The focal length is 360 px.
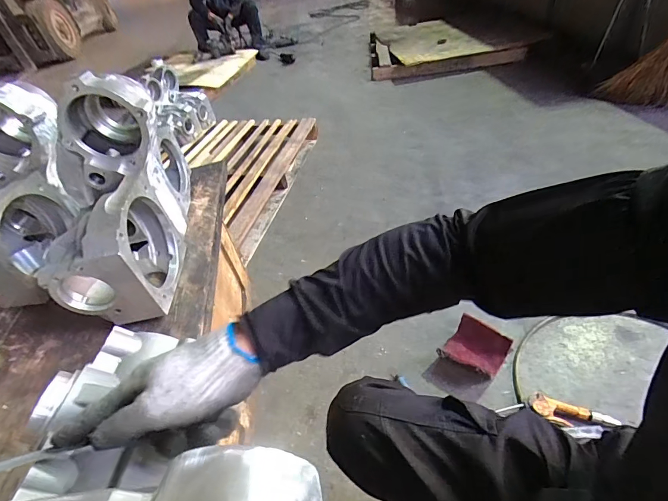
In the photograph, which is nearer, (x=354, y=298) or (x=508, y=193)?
(x=354, y=298)

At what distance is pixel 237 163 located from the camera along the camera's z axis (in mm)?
1868

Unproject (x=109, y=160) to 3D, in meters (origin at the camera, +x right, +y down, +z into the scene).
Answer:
(-0.382, -0.153, 0.612)

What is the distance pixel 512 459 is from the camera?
447 millimetres

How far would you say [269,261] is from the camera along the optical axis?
1426mm

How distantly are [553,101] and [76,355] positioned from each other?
9.430 feet

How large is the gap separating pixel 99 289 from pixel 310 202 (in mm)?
1203

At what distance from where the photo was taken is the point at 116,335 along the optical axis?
0.393 metres

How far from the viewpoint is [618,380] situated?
913mm

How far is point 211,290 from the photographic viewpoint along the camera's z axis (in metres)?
0.671

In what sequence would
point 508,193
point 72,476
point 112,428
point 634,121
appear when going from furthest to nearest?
point 634,121 > point 508,193 > point 72,476 > point 112,428

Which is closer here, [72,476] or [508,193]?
[72,476]

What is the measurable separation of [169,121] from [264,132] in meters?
0.553

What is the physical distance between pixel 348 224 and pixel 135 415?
53.76 inches

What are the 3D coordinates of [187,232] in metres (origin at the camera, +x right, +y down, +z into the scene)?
(-0.324, -0.040, 0.799)

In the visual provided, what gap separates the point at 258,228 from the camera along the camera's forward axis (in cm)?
162.5

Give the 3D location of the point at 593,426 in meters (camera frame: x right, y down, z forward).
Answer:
(0.597, 0.404, 0.827)

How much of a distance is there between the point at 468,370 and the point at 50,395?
0.919 metres

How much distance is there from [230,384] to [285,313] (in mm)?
66

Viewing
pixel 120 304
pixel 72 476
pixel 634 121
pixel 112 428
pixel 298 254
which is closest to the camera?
pixel 112 428

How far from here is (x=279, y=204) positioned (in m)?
1.733

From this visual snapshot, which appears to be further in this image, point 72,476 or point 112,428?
point 72,476

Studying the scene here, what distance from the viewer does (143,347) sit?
397mm
